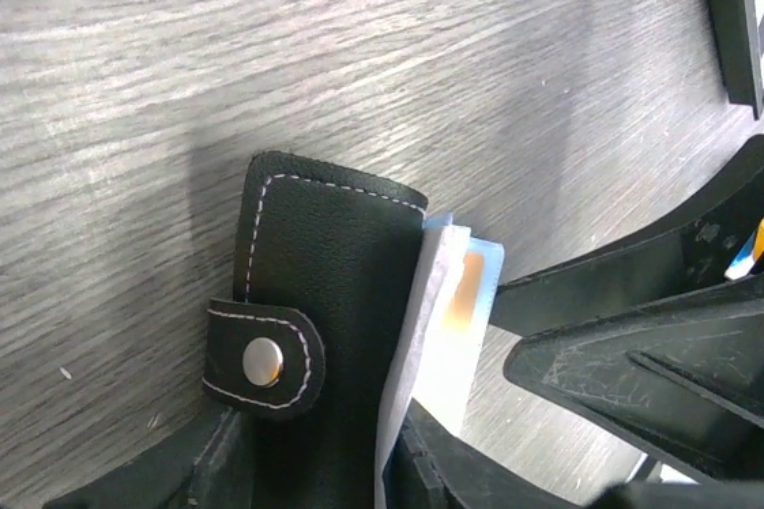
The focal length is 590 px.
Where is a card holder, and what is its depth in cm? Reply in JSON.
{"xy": [331, 221], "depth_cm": 11.1}
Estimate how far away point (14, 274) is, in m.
0.104
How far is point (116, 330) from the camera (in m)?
0.121
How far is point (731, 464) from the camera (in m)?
0.177
